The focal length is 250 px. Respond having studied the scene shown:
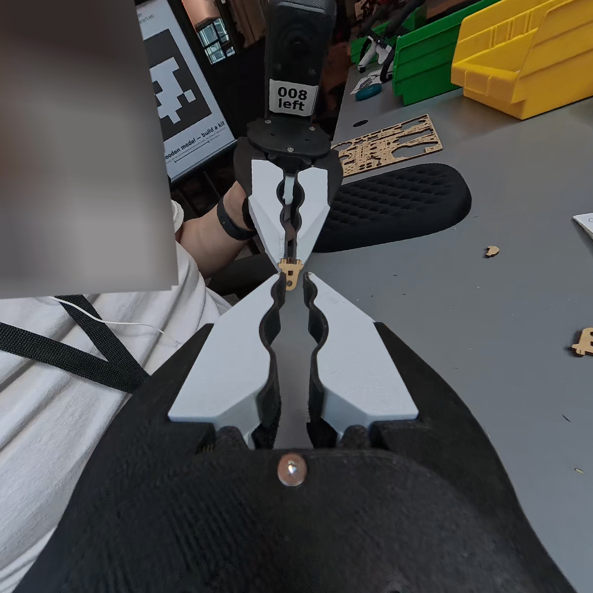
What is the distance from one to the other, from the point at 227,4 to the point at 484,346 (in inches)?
228.74

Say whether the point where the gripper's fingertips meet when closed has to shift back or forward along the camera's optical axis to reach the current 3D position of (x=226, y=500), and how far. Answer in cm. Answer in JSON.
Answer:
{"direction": "back", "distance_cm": 10.7}

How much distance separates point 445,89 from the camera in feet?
1.710

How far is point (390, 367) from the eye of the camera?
0.254 feet

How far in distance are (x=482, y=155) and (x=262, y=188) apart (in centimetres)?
29.2

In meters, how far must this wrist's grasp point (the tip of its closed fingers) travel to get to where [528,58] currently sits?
0.376

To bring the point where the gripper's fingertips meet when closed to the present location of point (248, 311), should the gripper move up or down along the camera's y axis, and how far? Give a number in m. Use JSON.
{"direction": "down", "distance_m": 0.019}

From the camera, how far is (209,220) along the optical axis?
35.7 cm

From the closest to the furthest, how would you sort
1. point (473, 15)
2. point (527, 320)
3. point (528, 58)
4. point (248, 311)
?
point (248, 311) → point (527, 320) → point (528, 58) → point (473, 15)

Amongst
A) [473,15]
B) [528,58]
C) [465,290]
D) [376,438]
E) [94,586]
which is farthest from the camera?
[473,15]

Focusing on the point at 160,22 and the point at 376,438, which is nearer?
the point at 376,438

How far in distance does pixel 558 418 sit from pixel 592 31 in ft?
1.315

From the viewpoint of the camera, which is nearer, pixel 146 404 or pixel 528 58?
pixel 146 404

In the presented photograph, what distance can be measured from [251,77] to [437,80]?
3.355ft

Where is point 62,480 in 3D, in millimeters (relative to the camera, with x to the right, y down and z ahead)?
(-156, 122, 166)

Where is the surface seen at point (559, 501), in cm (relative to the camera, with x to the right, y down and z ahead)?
(11.3, 8.8, 10.6)

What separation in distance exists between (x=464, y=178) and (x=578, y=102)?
0.184m

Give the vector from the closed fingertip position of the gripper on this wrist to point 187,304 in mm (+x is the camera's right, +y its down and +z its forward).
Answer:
(-124, 23, 132)

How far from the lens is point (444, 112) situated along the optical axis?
0.433m

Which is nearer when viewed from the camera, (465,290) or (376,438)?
(376,438)

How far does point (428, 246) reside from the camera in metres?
0.234

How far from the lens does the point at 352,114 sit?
2.212 feet

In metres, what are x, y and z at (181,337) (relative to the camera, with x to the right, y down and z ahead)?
(-0.119, 0.042, 0.257)

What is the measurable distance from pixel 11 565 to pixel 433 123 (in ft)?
2.228

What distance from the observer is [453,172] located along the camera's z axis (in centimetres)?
27.1

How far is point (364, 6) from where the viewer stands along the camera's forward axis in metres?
3.136

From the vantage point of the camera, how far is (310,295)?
0.384 ft
